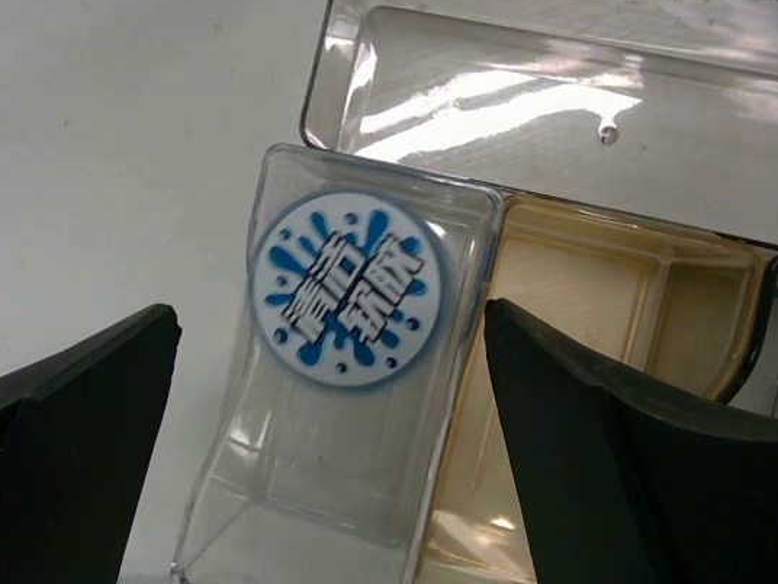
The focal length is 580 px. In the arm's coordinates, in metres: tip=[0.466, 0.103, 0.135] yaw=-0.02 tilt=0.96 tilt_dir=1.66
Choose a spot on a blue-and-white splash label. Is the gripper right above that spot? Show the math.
Blue-and-white splash label: pixel (344, 275)
Spot straight below the gripper: (347, 308)
Offset right in the picture ≈ -0.001 m
Offset up in the picture ≈ 0.010 m
Picture right, in the arm's axes = (cos(yaw), sin(yaw)) = (cos(-0.02), sin(-0.02)) = (1.000, -0.020)
Picture up, in the arm's axes = (-sin(yaw), cos(yaw)) = (0.020, 1.000)
Move = offset right * picture right + offset up * picture up = -0.001 * (1.000, -0.020) + 0.010 * (0.020, 1.000) = (-0.001, 0.010) m
New position = tip + move = (0.466, 0.103) + (-0.001, 0.010) = (0.465, 0.113) m
Distance to move = sqrt((-0.001)^2 + 0.010^2) = 0.010 m
Lined up (within 0.02 m)? 0.010 < 0.02, so yes
